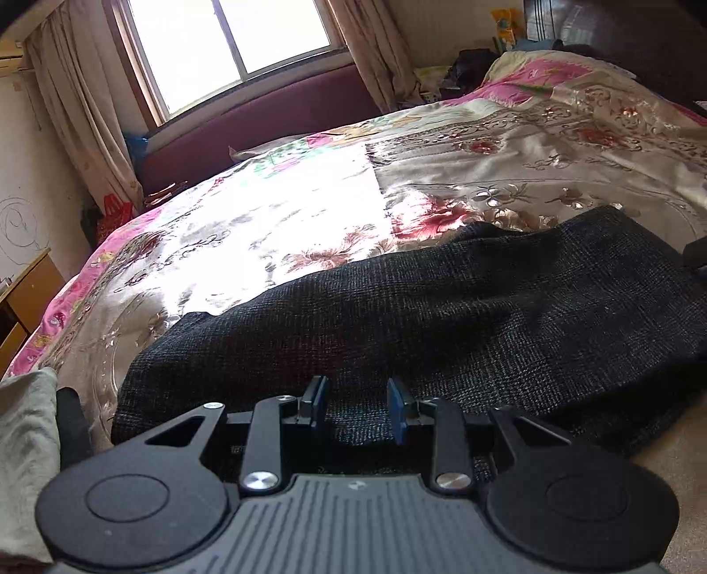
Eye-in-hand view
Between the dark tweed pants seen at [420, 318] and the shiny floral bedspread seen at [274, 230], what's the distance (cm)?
31.6cm
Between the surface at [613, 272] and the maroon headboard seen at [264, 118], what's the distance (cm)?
209.9cm
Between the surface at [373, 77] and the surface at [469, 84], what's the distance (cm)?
76.4cm
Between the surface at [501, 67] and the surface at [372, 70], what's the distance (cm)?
98.2cm
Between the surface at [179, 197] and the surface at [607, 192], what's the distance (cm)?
120.3cm
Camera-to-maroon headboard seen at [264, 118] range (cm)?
175.8cm
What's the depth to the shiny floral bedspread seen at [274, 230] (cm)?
43.8cm
